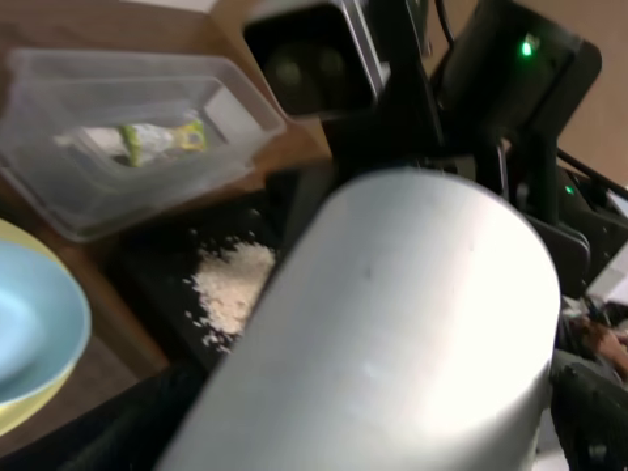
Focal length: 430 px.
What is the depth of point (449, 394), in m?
0.074
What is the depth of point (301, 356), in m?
0.073
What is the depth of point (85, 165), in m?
0.352
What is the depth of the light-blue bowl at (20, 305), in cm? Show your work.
Physical size ≈ 10.6 cm
Edges: (20, 246), (20, 398)
Size in pixels = 398 - 246 = 152 px
Depth = focal length * physical size / size in pixels = 430 * 10.6 / 152 = 30.0 cm
